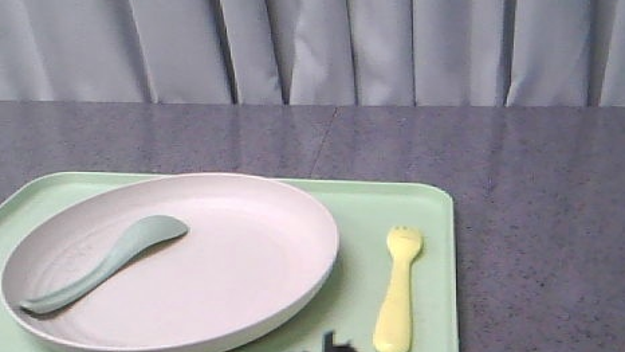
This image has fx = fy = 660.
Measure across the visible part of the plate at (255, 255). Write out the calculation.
Actual size ≈ 21.7 cm
Edge pixels: (6, 306), (337, 232)
Size in the image = √((337 - 6)² + (306 - 232)²) = 339 px
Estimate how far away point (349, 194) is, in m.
0.57
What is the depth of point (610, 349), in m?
0.39
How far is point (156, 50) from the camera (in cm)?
79.7
